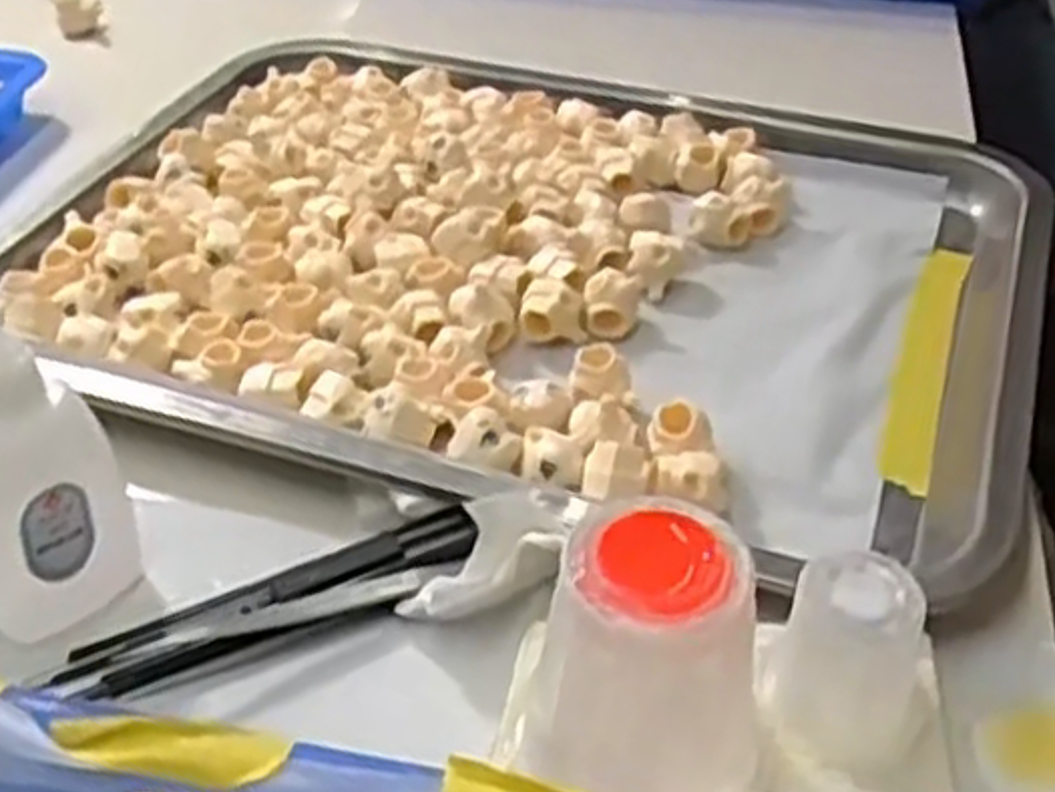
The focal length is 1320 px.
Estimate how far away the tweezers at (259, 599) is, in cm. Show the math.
Edge pixels: (56, 696), (478, 532)
Physical size across the line of sight: about 11.8 cm
Size in the image = sqrt((478 - 56)^2 + (696 - 532)^2) = 453 px
Depth = focal length * physical size / size in the image = 1320 * 11.8 / 453 = 34.4 cm
